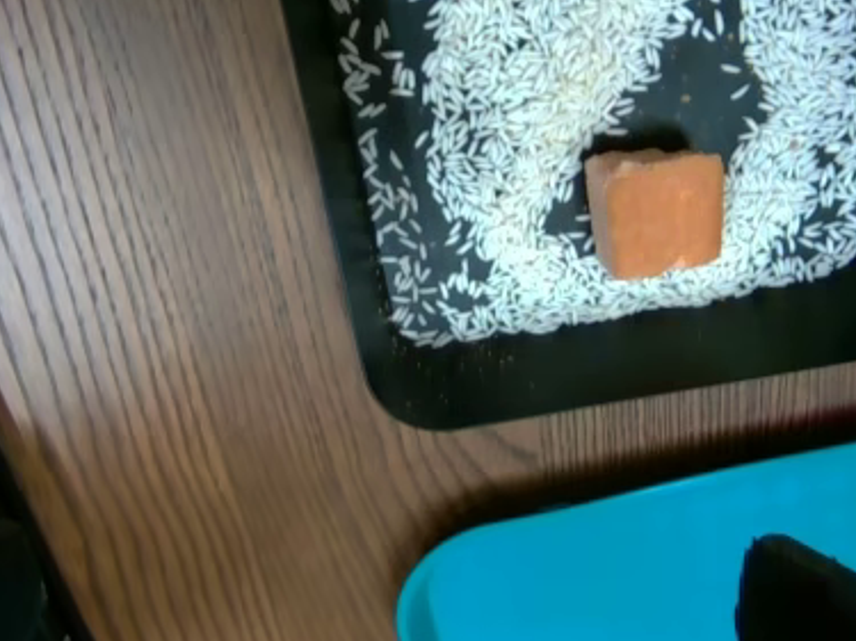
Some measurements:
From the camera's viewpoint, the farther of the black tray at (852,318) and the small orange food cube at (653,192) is the black tray.
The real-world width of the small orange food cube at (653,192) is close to 3.9 cm.
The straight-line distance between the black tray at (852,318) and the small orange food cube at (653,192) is 10.2 cm.
